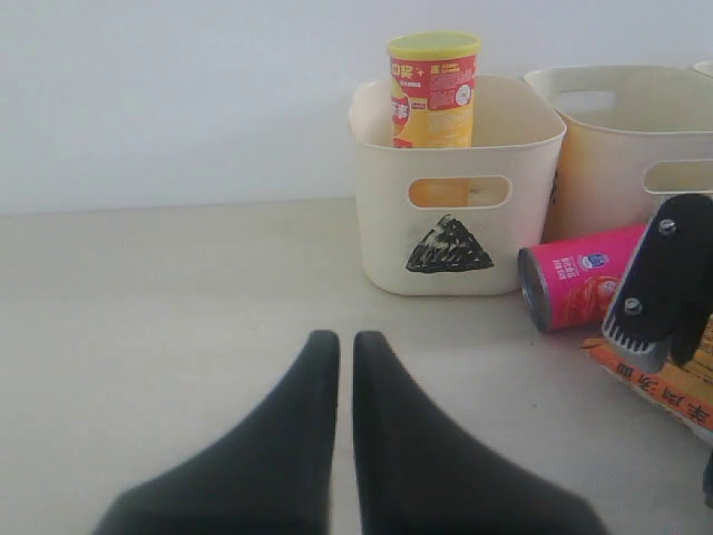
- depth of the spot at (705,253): 24 centimetres
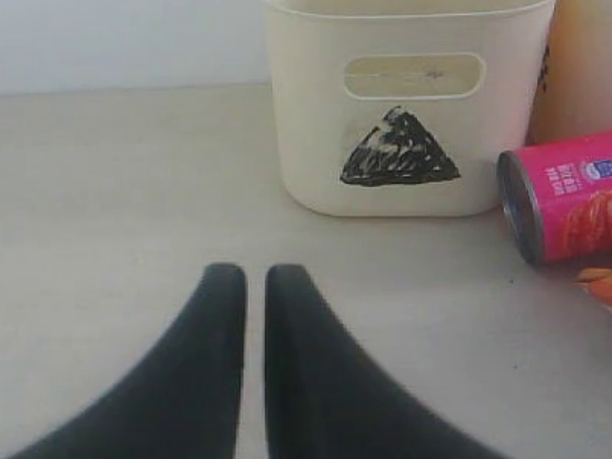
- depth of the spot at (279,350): 9 centimetres
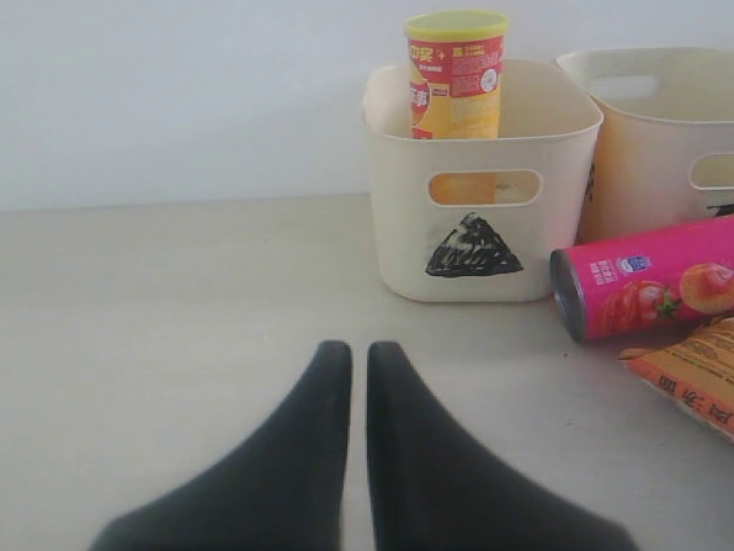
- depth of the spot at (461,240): 45 centimetres
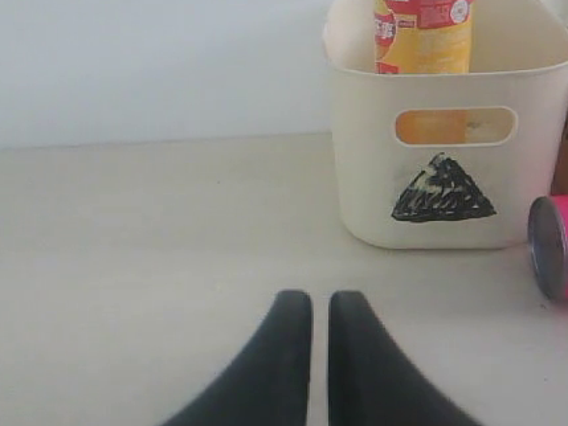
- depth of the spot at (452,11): 40 centimetres
